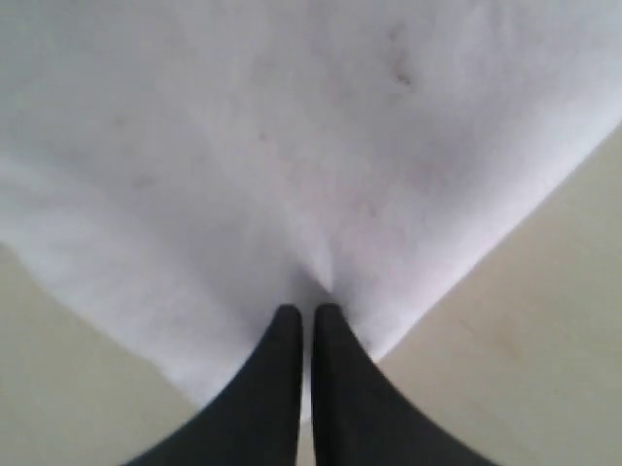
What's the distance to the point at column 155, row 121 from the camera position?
Around 14.4 cm.
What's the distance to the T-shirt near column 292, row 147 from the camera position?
Around 13.4 cm.
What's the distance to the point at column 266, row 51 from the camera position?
Around 13.2 cm.
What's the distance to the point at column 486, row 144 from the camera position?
Around 12.0 cm.
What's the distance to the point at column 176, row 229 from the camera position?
Around 14.7 cm.
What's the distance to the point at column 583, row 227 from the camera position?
Around 11.6 cm.
